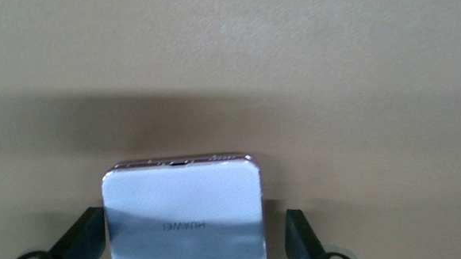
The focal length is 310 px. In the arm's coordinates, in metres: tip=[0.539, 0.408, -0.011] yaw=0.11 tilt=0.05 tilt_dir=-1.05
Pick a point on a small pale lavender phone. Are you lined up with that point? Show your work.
Small pale lavender phone: at (185, 224)
Going straight down, the gripper lands at: (195, 216)
Gap right in the image ≈ -0.003 m
Gap up in the image ≈ 0.009 m, after correcting for the viewing angle (in raw pixels, the point is below the landing spot)
Image right, in the arm's axes = (cos(yaw), sin(yaw)) = (cos(0.11), sin(0.11)) = (0.994, 0.110)
Image up, in the arm's axes = (-sin(yaw), cos(yaw)) = (-0.110, 0.994)
Move = gap right × image right + gap up × image up = -0.003 × (0.994, 0.110) + 0.009 × (-0.110, 0.994) = (-0.004, 0.009) m
Goal = tip + move = (0.539, 0.408) + (-0.004, 0.009) = (0.535, 0.417) m
Distance to move = √((-0.004)² + 0.009²) = 0.010 m
Lined up (within 0.02 m)? 0.010 < 0.02, so yes
